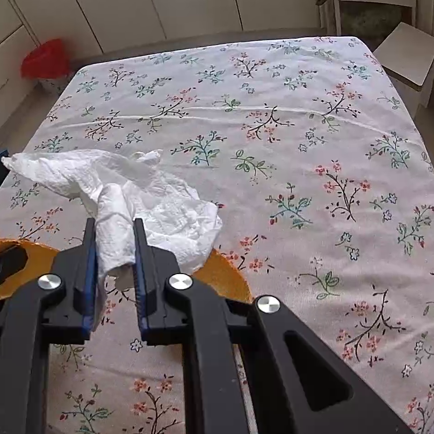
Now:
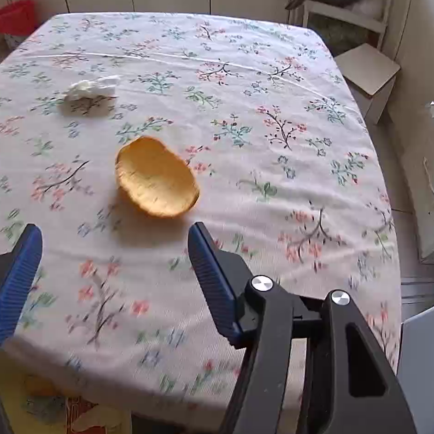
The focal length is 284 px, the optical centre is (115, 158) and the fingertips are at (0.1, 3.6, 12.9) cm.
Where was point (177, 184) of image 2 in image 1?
[232, 291]
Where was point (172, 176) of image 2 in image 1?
[226, 282]
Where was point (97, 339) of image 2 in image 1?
out of view
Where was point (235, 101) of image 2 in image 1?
[290, 163]
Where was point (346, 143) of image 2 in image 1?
[412, 195]
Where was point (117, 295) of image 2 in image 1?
[171, 409]
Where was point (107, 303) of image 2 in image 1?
[161, 417]
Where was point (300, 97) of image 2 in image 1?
[359, 140]
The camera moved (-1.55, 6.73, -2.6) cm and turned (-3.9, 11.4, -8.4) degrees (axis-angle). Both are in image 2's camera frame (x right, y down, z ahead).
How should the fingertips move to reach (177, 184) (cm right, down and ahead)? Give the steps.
Match in image 1: (232, 291)
Lens distortion: too large to triangulate
Estimated depth ≈ 19.9 cm
Right of the camera ≈ 4.5 cm
Down from the camera ≈ 1.8 cm
Offset = (right, down, depth) - fingertips = (4.5, 1.8, 19.9) - (0.1, 3.6, 12.9) = (4.4, -1.8, 7.0) cm
Between the fingers? no
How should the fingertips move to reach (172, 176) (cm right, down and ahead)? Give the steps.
Match in image 1: (226, 282)
Lens distortion: too large to triangulate
Estimated depth ≈ 20.4 cm
Right of the camera = (x - centre x) · depth / focal length = (172 - 115) · 20.4 / 284 = 4.1 cm
Down from the camera = (y - centre y) · depth / focal length = (176 - 158) · 20.4 / 284 = 1.3 cm
Offset = (right, down, depth) - fingertips = (4.1, 1.3, 20.4) - (0.1, 3.6, 12.9) = (4.0, -2.3, 7.5) cm
Between the fingers? no
